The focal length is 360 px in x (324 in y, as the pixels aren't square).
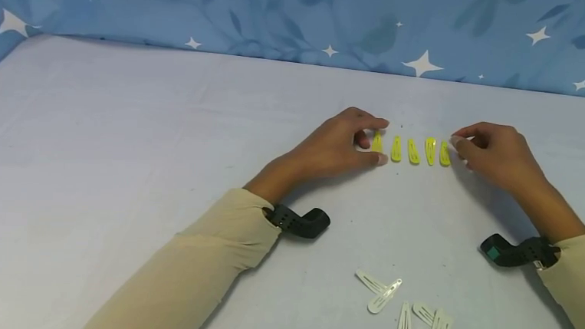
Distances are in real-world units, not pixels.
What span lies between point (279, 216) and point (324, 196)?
75mm

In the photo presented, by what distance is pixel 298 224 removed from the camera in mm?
381

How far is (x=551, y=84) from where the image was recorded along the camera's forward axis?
49.2cm

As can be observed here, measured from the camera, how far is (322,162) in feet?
1.27

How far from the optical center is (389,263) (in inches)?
14.82

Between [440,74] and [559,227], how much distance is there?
1.044 ft

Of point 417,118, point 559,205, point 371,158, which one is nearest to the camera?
point 559,205

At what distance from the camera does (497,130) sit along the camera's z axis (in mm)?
384

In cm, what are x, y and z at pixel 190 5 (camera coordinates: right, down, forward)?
(-13.6, -24.1, 52.3)

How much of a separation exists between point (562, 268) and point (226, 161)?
1.267ft

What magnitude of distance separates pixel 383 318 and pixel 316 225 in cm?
12.1

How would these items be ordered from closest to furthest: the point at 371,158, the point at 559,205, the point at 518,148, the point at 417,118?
the point at 559,205, the point at 518,148, the point at 371,158, the point at 417,118

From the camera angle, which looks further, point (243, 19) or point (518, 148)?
point (243, 19)

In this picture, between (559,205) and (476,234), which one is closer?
(559,205)

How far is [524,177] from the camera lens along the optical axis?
0.34 m

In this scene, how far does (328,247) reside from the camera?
15.51 inches

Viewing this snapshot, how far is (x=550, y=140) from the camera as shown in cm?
46.0

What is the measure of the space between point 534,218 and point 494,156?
0.08m

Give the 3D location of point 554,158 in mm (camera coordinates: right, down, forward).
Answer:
(360, -9, 442)

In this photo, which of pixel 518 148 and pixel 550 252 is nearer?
pixel 550 252

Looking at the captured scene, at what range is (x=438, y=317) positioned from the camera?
33.8 cm

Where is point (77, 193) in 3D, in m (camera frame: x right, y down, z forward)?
(-0.227, 0.034, 0.444)

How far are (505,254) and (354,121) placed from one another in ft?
0.76
